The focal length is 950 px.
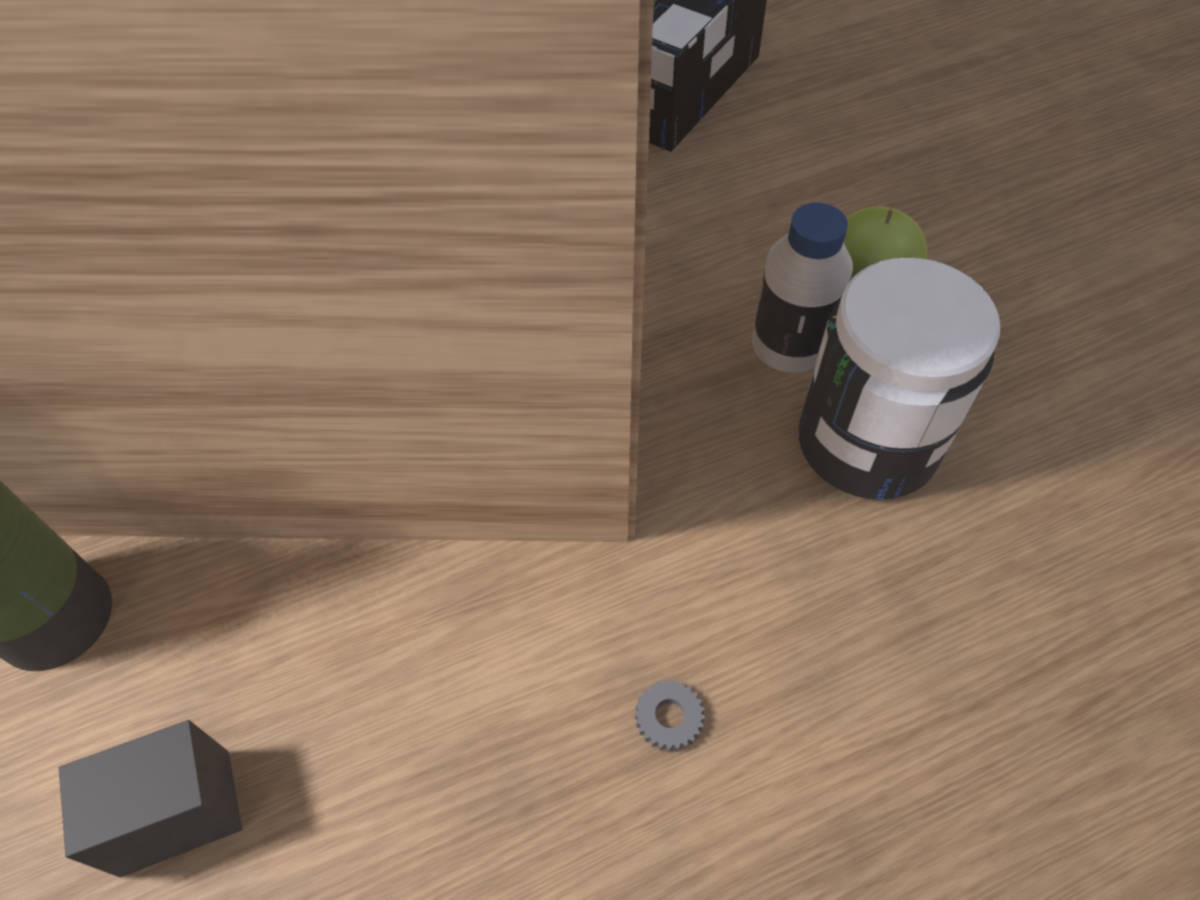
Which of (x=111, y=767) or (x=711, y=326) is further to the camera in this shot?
(x=711, y=326)

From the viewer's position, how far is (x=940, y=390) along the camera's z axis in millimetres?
449

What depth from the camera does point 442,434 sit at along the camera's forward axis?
0.434 metres

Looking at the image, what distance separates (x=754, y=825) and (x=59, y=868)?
1.048ft

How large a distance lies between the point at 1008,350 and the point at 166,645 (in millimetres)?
515

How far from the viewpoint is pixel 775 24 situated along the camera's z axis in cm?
77.6

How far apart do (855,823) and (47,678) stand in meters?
0.406

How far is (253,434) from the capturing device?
1.433 feet

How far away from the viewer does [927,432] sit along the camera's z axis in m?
0.470

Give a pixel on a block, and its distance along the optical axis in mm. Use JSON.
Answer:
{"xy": [148, 800], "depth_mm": 399}

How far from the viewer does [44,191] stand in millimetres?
315

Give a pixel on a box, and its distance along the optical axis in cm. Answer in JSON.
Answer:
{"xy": [698, 60], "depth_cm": 65.7}

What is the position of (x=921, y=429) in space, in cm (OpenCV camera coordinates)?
(15.9, -1.0, 46.7)

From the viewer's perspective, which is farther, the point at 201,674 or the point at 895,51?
the point at 895,51

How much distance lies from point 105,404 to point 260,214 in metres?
0.154

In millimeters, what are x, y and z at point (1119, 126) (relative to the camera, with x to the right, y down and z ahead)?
(385, -240, 701)

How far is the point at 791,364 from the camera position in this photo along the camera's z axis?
57.5 cm

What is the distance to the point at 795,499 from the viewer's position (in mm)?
533

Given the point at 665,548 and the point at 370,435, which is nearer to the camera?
the point at 370,435
